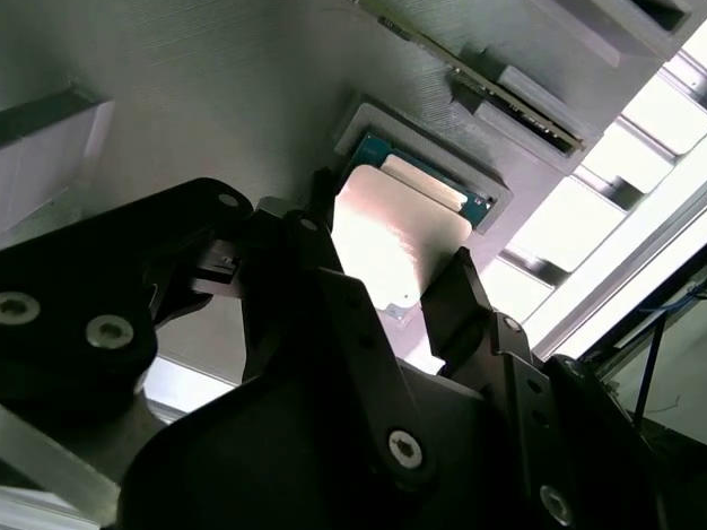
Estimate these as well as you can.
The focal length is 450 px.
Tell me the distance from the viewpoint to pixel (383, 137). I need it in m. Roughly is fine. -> 0.13
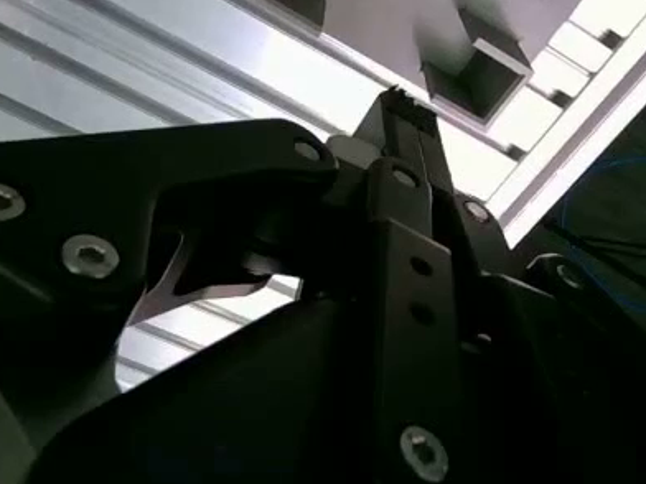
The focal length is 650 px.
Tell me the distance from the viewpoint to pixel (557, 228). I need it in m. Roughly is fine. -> 1.40
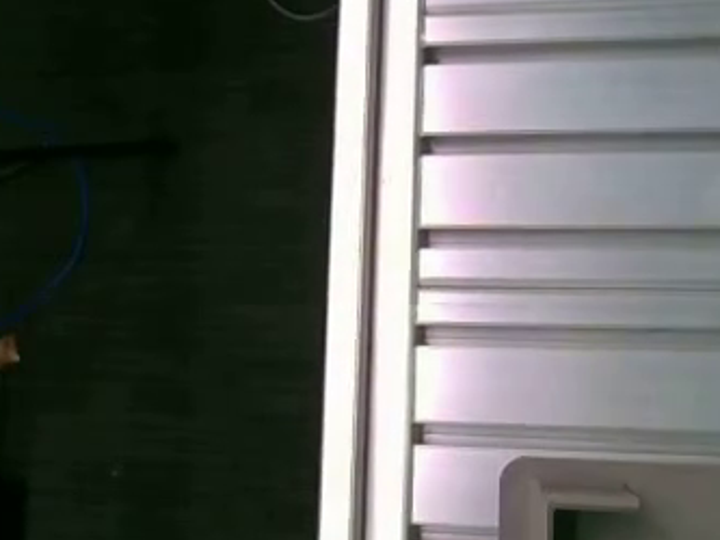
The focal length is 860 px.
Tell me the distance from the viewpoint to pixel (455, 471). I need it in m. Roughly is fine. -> 0.34
